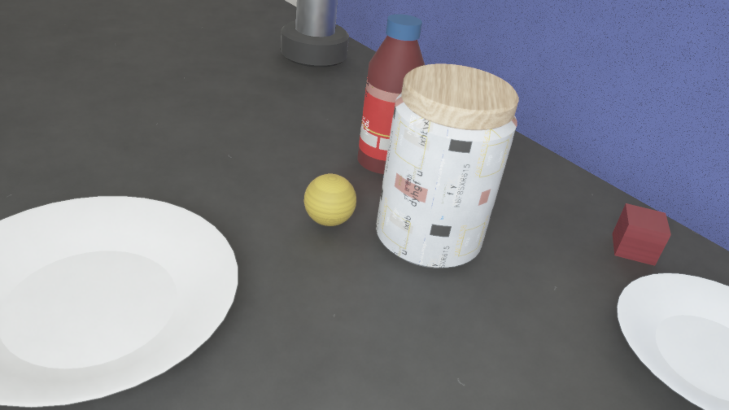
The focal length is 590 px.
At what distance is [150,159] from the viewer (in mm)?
540

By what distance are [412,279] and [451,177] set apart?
8.8 centimetres

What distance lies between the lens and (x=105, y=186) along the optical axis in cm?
49.8

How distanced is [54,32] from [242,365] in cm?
60.7

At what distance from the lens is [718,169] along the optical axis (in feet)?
2.40

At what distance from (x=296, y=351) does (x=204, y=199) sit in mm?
182

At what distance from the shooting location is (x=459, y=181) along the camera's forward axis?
0.41m

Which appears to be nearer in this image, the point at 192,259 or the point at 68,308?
the point at 68,308

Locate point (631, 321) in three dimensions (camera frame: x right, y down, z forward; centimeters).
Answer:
(18.8, 8.2, 41.3)

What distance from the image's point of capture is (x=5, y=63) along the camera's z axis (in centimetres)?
66.9

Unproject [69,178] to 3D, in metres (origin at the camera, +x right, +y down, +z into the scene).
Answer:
(-0.251, -0.023, 0.502)

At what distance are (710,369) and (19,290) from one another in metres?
0.47

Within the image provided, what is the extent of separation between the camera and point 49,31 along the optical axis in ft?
2.50

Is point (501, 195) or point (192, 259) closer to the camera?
point (192, 259)

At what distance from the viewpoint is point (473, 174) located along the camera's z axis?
0.41 meters

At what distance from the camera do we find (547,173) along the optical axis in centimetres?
60.2

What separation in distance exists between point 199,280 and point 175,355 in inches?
3.00

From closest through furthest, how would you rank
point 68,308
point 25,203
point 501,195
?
point 68,308 → point 25,203 → point 501,195

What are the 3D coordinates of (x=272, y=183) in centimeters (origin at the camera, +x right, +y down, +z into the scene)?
(-8.3, -1.9, 53.1)

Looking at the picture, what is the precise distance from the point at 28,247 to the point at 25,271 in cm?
1.9

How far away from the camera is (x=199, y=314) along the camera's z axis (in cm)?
37.4

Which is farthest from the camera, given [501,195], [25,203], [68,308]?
[501,195]
